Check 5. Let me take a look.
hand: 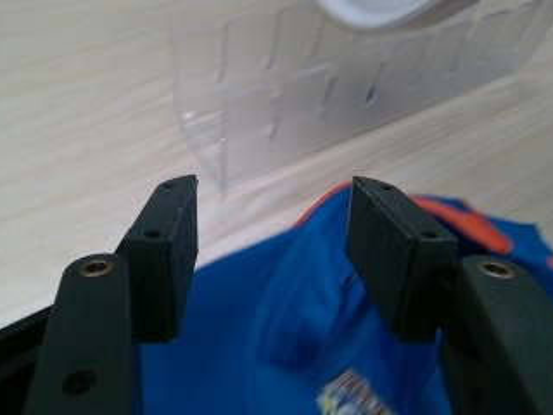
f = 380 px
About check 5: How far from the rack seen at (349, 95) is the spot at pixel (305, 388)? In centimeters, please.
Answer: 16 centimetres.
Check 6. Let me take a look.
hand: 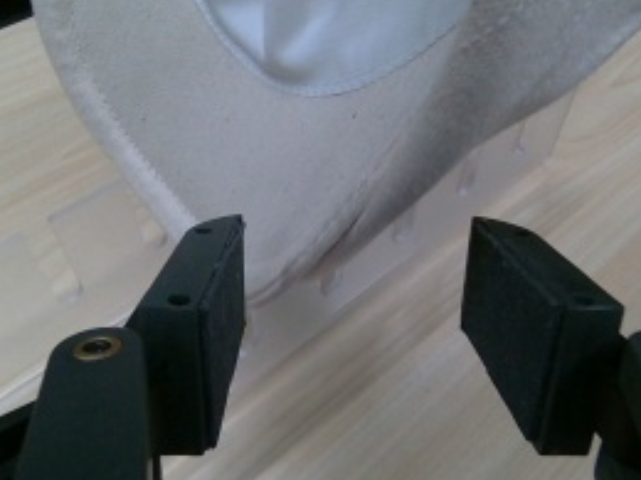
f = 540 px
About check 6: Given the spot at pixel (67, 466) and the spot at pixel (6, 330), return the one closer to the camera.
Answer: The spot at pixel (67, 466).
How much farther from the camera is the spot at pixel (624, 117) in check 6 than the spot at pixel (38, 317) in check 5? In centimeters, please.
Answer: 24 centimetres.
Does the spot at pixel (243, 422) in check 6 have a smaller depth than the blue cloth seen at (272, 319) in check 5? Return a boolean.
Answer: False
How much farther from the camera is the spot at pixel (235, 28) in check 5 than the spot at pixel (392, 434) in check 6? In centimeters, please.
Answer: 3 centimetres.
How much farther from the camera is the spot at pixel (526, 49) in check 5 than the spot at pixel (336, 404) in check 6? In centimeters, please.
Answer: 12 centimetres.
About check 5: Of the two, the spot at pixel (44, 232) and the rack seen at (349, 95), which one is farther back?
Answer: The rack seen at (349, 95).
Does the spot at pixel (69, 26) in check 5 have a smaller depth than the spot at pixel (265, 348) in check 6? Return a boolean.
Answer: False
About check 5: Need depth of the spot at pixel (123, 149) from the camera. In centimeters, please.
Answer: 24 centimetres.
